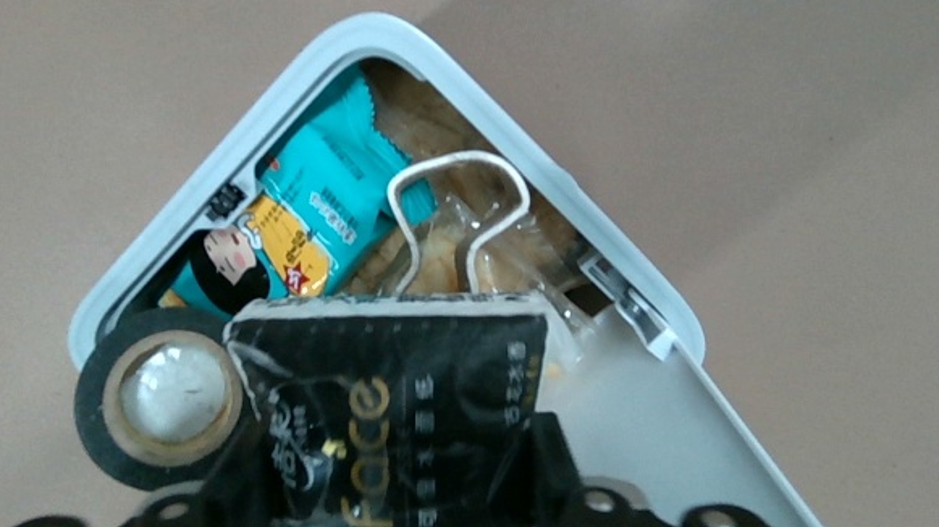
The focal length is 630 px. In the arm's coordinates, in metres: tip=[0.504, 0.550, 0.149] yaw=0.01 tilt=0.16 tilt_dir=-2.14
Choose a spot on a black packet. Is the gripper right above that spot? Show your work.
Black packet: pixel (395, 425)
Where the gripper would land: (404, 438)
Error right in the image ~ 0.002 m
Error up in the image ~ 0.022 m
Image right, in the arm's axes = (cos(yaw), sin(yaw)) = (cos(0.01), sin(0.01)) = (1.000, 0.010)
Image up, in the arm's axes = (-sin(yaw), cos(yaw)) = (-0.010, 1.000)
Move = error right * image right + error up * image up = 0.002 * (1.000, 0.010) + 0.022 * (-0.010, 1.000) = (0.002, 0.022) m
Goal = tip + move = (0.504, 0.550) + (0.002, 0.022) = (0.506, 0.572) m
Distance to move = sqrt(0.002**2 + 0.022**2) = 0.022 m
Lined up (within 0.02 m)? 0.022 >= 0.02, so no
